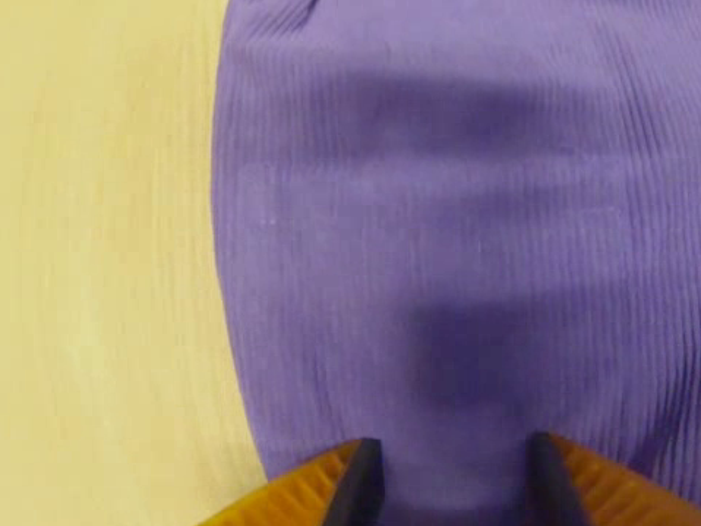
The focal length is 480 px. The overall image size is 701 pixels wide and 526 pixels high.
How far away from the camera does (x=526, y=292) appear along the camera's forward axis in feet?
0.418

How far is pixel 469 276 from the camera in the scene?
13.2 cm

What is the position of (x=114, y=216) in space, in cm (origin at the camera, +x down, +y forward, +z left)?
(-1.9, 16.8, 9.4)

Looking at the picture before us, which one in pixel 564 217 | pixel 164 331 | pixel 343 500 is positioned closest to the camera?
pixel 343 500

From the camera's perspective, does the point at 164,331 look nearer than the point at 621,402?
No

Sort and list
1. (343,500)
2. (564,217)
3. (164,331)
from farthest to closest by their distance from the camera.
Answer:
(164,331) → (564,217) → (343,500)

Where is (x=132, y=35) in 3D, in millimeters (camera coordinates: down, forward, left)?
(-123, 191, 117)

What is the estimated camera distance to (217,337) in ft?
0.487

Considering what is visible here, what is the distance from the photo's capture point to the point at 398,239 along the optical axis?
0.452 ft

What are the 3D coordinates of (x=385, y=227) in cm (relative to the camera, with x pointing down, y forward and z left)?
(-1.2, 13.9, -1.0)

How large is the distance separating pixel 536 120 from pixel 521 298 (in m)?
0.063

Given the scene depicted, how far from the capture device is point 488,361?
0.425 ft

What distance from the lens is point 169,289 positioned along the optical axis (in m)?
0.156

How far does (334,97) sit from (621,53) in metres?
0.103

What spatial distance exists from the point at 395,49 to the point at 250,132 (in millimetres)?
59

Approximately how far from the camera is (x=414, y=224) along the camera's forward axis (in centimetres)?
13.7

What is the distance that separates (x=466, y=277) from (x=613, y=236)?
0.047 m

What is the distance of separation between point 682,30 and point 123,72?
0.785ft

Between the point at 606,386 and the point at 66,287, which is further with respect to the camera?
the point at 66,287

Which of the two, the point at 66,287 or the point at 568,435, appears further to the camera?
the point at 66,287

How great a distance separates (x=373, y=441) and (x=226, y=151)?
11.7 centimetres

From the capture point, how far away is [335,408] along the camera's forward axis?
138 mm

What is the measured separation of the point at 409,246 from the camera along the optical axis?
0.449ft
